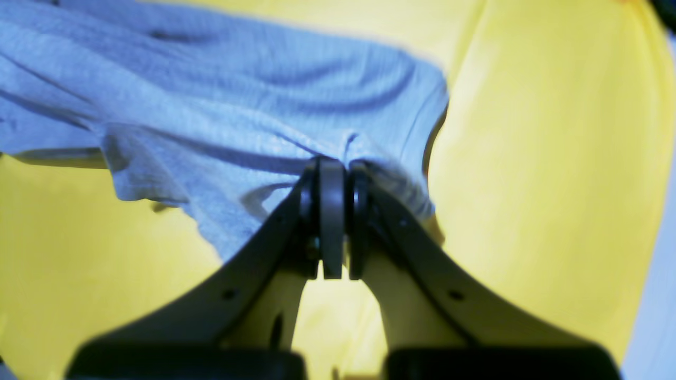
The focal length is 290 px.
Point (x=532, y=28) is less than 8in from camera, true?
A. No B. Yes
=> A
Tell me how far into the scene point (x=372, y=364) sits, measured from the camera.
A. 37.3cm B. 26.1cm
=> B
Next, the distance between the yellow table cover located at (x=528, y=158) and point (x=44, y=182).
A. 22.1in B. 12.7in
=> A
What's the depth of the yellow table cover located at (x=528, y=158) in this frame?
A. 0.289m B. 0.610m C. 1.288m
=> A
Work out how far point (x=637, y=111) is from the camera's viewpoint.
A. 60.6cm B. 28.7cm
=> B
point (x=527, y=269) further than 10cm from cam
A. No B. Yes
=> B
